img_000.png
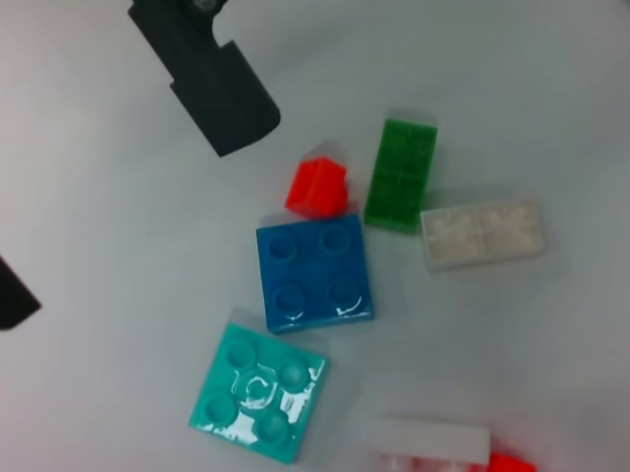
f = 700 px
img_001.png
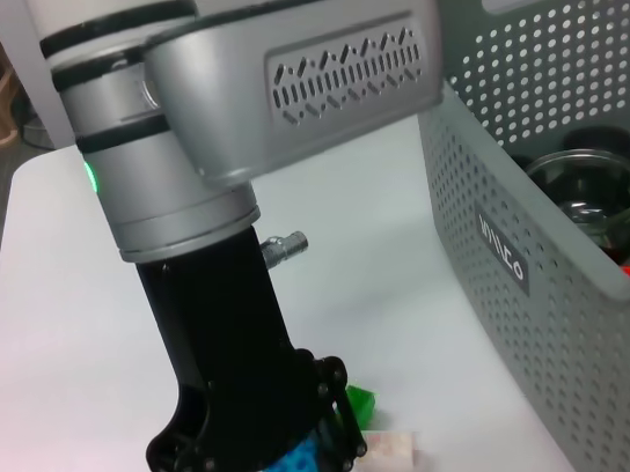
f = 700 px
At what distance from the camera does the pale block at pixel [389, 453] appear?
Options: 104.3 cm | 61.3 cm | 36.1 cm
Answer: 36.1 cm
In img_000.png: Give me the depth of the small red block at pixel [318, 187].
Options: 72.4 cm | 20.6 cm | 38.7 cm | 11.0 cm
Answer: 20.6 cm
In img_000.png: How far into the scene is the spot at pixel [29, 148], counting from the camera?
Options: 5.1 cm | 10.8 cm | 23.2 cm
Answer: 23.2 cm
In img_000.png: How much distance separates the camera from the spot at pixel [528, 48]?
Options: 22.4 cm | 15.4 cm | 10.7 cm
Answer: 22.4 cm
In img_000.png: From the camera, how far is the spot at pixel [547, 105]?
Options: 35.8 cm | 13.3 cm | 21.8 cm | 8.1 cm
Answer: 21.8 cm
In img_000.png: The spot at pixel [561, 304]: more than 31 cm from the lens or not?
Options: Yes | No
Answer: No
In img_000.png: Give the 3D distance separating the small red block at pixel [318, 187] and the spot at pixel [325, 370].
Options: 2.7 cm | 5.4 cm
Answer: 5.4 cm
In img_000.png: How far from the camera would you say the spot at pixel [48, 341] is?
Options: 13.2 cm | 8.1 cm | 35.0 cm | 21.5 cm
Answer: 21.5 cm
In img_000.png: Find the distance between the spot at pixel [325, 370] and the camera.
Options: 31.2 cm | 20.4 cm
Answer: 20.4 cm
